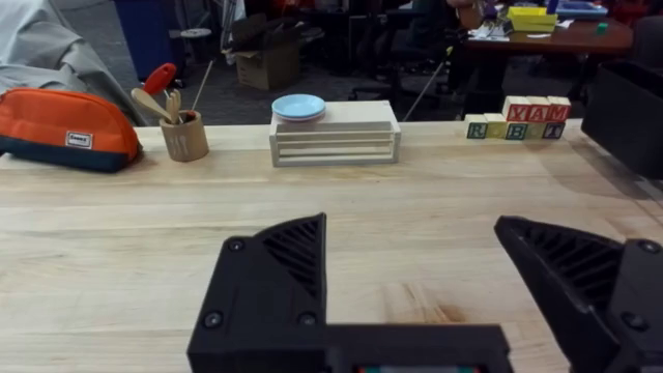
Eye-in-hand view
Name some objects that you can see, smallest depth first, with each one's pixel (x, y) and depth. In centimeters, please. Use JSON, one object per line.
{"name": "black box", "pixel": [624, 115], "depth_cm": 47.3}
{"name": "wooden spoon", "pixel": [139, 95], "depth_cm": 53.1}
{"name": "orange pencil case", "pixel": [67, 128], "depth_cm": 53.6}
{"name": "white wooden crate", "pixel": [356, 133], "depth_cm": 53.7}
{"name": "wooden utensil cup", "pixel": [184, 142], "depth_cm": 55.4}
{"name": "blue bowl", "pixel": [291, 106], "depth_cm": 56.4}
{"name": "wooden letter block", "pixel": [559, 110], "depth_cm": 58.4}
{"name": "wooden letter block", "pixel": [540, 110], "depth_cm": 58.5}
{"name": "wooden letter block", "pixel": [515, 108], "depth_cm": 58.6}
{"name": "wooden letter block", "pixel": [478, 123], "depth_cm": 60.2}
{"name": "wooden letter block", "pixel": [515, 131], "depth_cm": 60.5}
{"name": "wooden letter block", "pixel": [535, 131], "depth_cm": 60.6}
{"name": "wooden letter block", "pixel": [553, 131], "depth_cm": 60.6}
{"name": "wooden letter block", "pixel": [496, 127], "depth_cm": 60.6}
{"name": "yellow box", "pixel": [523, 19], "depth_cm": 162.2}
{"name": "black office chair", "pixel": [383, 51], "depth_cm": 257.0}
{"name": "cardboard box", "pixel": [274, 62], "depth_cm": 319.8}

